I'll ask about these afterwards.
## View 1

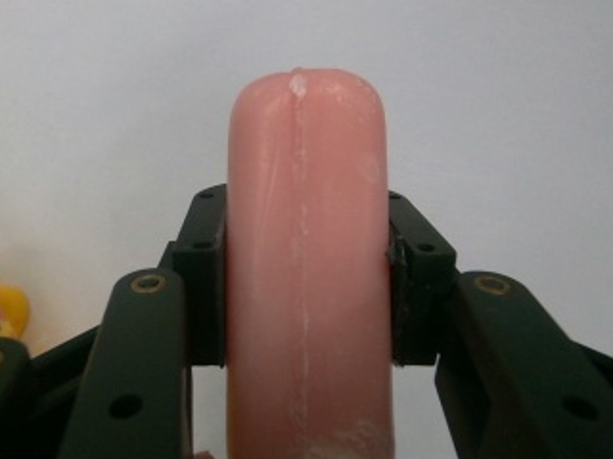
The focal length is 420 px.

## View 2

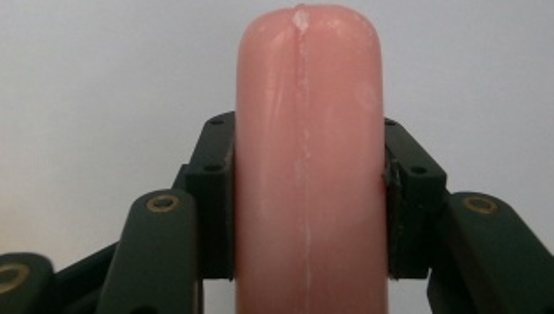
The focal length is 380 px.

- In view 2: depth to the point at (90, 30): 8 inches
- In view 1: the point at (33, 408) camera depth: 2 inches
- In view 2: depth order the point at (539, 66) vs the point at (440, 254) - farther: The point at (539, 66)
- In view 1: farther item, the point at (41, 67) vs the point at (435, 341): The point at (41, 67)
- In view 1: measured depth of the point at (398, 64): 9 inches
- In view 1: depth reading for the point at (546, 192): 9 inches
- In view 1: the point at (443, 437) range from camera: 7 inches
